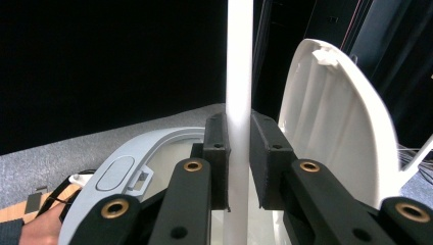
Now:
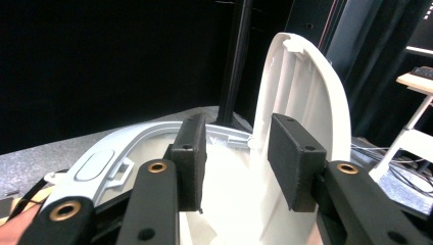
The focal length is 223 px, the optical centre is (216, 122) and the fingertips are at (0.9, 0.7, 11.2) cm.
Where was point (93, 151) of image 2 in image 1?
[114, 158]
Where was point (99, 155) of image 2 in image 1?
[119, 163]
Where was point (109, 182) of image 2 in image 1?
[129, 192]
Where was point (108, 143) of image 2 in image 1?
[128, 149]
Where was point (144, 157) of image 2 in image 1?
[164, 164]
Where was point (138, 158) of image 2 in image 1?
[157, 166]
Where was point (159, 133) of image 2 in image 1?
[178, 139]
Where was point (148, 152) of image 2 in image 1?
[168, 159]
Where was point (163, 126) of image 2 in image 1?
[181, 132]
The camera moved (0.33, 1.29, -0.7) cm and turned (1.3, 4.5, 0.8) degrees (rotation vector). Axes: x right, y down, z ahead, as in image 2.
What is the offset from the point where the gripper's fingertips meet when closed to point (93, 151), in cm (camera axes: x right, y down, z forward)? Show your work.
Match in image 1: (114, 158)
Lens distortion: small
Without the rotation = (114, 158) rotated by (-1.3, -4.5, -0.8) degrees = (92, 166)
Parallax in y = 166 - 151 = 15 px
Pixels from centre = 166 - 122 = 44 px
Depth = (focal length · move down - pixels from centre · move ahead) / parallax = (223 · 1.29 - 44 · (-0.7)) / 15 = (287.67 - (-30.8)) / 15 = 318.47 / 15 = 21.2 cm
Right of the camera = (x - centre x) · depth / focal length = (93 - 216) · 21.2 / 223 = -11.7 cm
Down from the camera = (y - centre y) · depth / focal length = (151 - 122) · 21.2 / 223 = 2.8 cm
From the fingertips = (right, down, depth) - fingertips = (-11.7, 2.8, 21.2) - (0.9, 0.7, 11.2) = (-12.6, 2.1, 10.0) cm
Would the fingertips close on that exact spot? no
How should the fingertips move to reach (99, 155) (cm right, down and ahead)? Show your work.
Match in image 1: (119, 163)
Lens distortion: small
Without the rotation = (119, 163) rotated by (-1.3, -4.5, -0.8) degrees = (98, 171)
Parallax in y = 171 - 155 = 16 px
Pixels from centre = 171 - 122 = 49 px
Depth = (focal length · move down - pixels from centre · move ahead) / parallax = (223 · 1.29 - 49 · (-0.7)) / 16 = (287.67 - (-34.3)) / 16 = 321.97 / 16 = 20.1 cm
Right of the camera = (x - centre x) · depth / focal length = (99 - 216) · 20.1 / 223 = -10.5 cm
Down from the camera = (y - centre y) · depth / focal length = (155 - 122) · 20.1 / 223 = 3.0 cm
From the fingertips = (right, down, depth) - fingertips = (-10.5, 3.0, 20.1) - (0.9, 0.7, 11.2) = (-11.4, 2.3, 8.9) cm
Would the fingertips close on that exact spot? no
